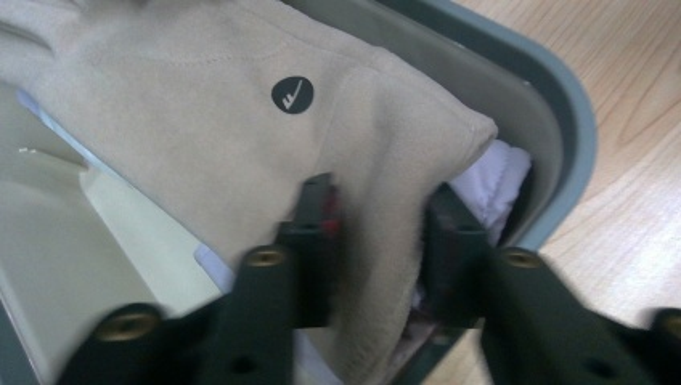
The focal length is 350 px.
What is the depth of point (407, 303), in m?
0.088
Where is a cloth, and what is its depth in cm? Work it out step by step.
Pixel: (225, 100)
Opposite edges: (171, 213), (333, 29)
Size in the image = √((333 - 171)² + (213 - 29)²) = 245 px
Real size ≈ 8.2 cm
Depth = focal length · real size / size in the image = 350 · 8.2 / 245 = 11.7 cm
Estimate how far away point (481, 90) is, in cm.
12.3
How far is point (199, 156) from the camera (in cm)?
11.3
